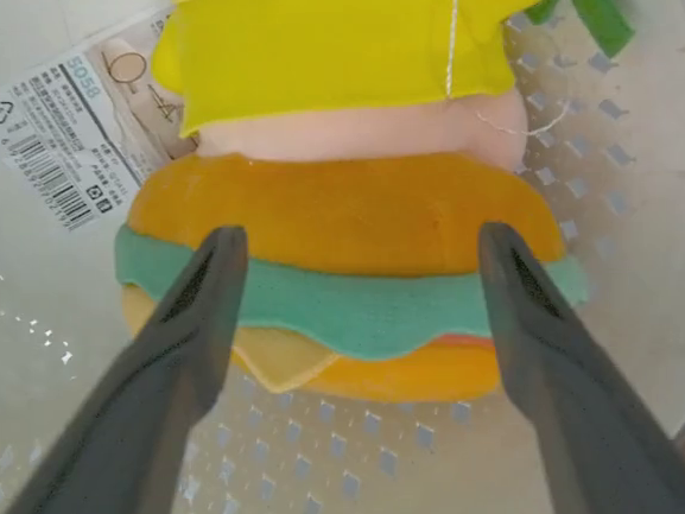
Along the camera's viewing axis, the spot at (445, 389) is 0.150m out.
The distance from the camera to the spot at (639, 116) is 0.129m.
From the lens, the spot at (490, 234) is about 0.098m away.
